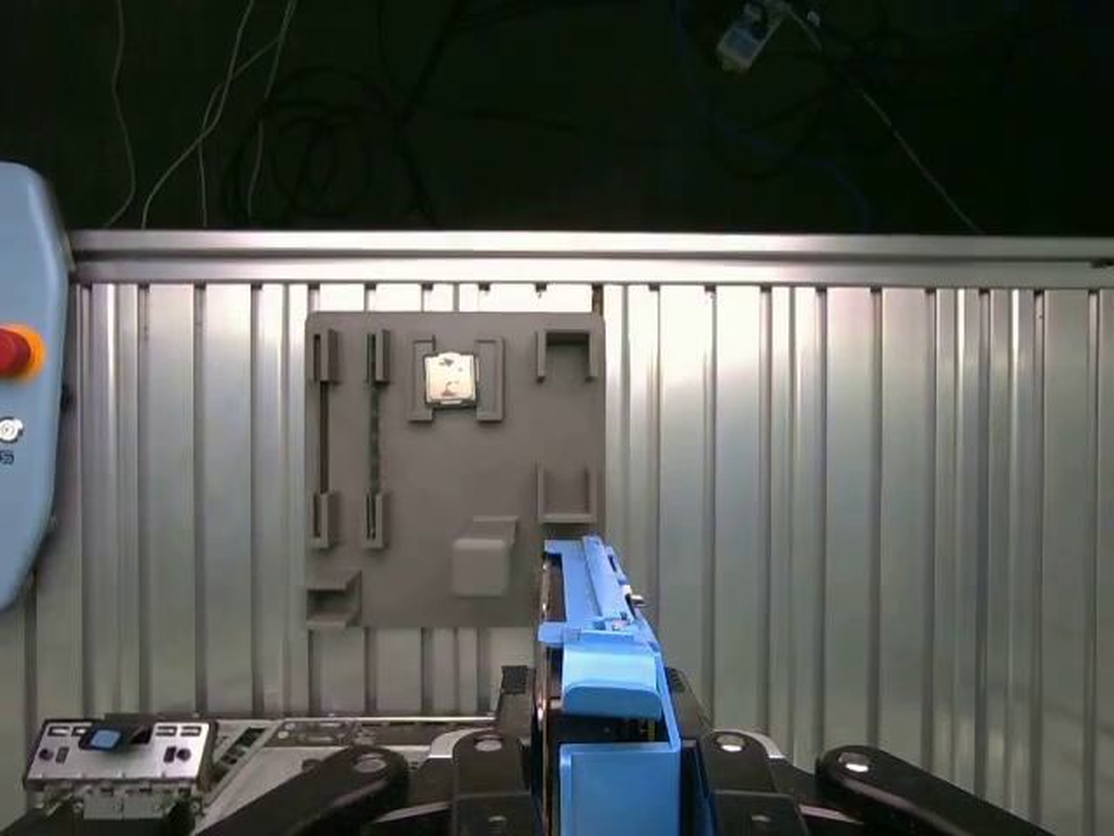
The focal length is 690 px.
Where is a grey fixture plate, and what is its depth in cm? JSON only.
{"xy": [453, 469], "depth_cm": 47.4}
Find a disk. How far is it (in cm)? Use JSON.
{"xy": [601, 671], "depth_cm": 12.4}
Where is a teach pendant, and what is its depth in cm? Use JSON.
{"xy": [16, 384], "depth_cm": 44.1}
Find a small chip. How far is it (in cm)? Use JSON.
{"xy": [449, 377], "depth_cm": 46.2}
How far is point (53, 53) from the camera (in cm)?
128.8
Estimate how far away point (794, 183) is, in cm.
131.5
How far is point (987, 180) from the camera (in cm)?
132.1
